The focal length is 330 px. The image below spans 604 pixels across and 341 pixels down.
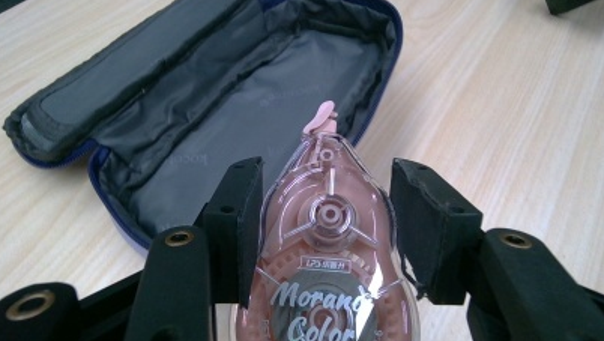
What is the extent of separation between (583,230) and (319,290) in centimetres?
19.5

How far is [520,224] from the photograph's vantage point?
192mm

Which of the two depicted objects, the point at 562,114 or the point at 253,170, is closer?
the point at 253,170

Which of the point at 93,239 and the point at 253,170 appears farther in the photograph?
the point at 93,239

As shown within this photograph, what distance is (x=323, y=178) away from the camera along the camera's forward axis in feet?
0.311

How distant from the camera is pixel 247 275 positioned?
7.9 centimetres

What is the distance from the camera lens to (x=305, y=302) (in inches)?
3.06

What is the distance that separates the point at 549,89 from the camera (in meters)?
0.247

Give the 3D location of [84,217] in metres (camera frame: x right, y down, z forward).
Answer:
(-0.136, 0.029, 0.203)

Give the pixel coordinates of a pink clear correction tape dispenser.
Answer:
[323, 251]

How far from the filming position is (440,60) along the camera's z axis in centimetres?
26.6

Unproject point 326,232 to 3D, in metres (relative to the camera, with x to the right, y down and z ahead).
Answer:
(0.007, 0.016, 0.086)

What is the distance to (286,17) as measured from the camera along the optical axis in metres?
0.268

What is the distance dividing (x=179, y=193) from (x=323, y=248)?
14.2 cm

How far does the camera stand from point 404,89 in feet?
0.823

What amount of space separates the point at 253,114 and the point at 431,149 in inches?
4.95

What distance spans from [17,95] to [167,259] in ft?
0.970

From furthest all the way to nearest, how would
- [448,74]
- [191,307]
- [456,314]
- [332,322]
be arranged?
[448,74], [456,314], [332,322], [191,307]
